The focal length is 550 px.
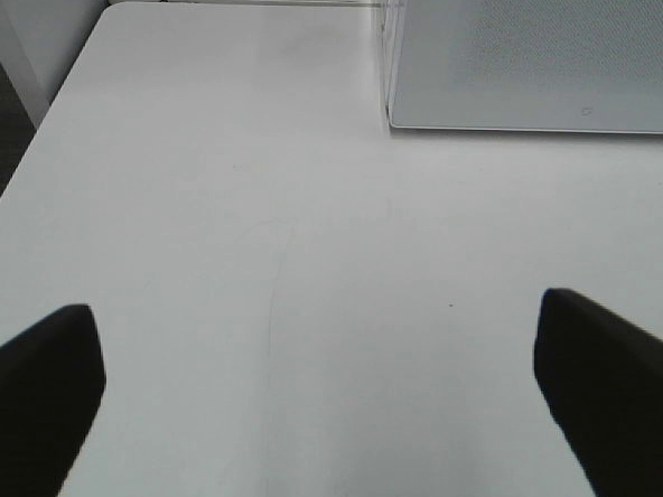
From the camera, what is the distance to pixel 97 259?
44.8 centimetres

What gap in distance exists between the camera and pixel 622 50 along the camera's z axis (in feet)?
1.512

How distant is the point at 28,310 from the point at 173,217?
130mm

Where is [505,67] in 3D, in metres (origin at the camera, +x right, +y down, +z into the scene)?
(0.150, -0.156, 0.475)

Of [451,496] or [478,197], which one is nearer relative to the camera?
[451,496]

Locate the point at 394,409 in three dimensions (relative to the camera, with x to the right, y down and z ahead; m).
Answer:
(0.042, 0.107, 0.377)

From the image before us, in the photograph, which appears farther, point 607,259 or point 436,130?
point 436,130

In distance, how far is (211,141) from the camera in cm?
53.5

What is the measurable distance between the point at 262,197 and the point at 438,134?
0.187m

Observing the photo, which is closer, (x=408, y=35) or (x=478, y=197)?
(x=408, y=35)

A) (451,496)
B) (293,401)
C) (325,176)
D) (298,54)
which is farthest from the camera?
(298,54)

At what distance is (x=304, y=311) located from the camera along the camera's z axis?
42.0cm

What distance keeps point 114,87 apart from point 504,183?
0.413 m

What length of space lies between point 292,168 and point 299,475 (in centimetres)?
27.0

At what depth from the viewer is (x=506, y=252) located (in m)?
0.456

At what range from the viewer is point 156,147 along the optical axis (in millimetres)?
529

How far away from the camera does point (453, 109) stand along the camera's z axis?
1.676ft

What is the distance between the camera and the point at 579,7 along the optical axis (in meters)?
0.431

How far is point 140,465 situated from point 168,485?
23 millimetres

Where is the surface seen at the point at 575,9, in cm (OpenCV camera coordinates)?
(19.1, -18.8, 43.3)

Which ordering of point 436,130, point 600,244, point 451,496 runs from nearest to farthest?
point 451,496
point 600,244
point 436,130

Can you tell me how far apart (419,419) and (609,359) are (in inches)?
11.43

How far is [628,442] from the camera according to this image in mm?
94
